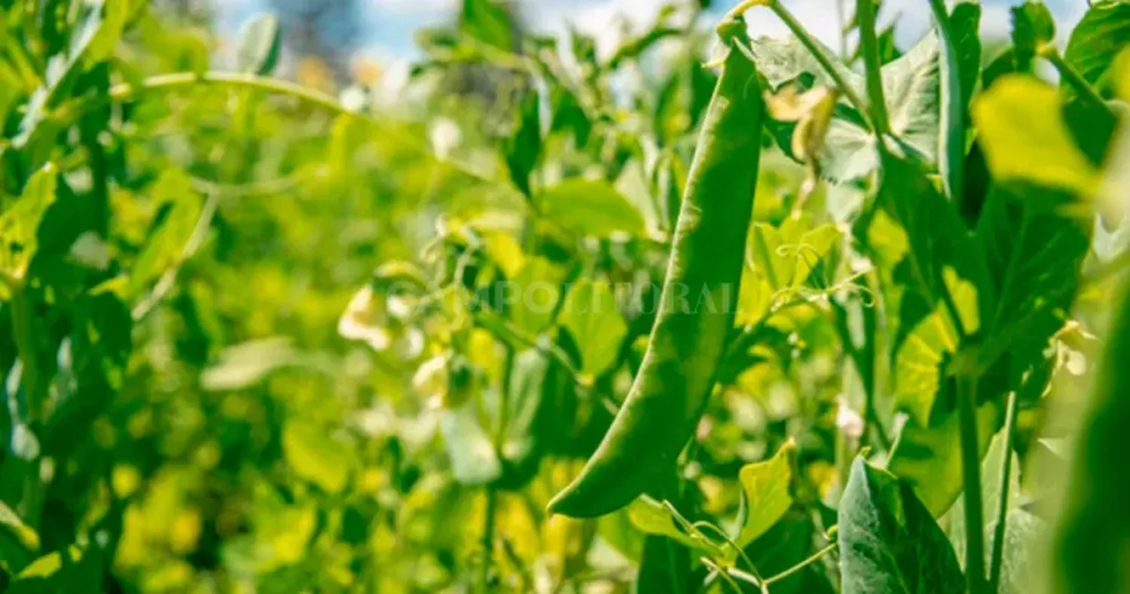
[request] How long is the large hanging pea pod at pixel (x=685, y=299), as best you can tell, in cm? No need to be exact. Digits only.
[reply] 8
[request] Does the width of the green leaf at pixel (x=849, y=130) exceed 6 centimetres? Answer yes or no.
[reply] No
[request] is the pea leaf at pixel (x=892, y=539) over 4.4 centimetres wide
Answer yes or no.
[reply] No
